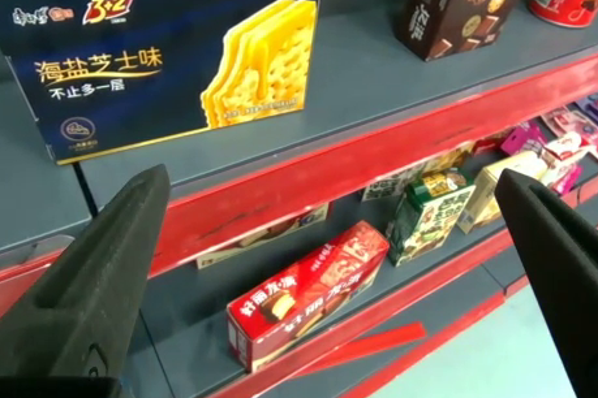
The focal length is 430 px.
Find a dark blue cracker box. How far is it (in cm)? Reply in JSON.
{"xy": [155, 46], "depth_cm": 21.6}
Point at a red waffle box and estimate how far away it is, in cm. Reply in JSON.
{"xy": [274, 315], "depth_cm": 52.0}
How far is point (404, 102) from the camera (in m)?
0.317
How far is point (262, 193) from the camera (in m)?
0.268
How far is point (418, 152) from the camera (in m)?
0.335
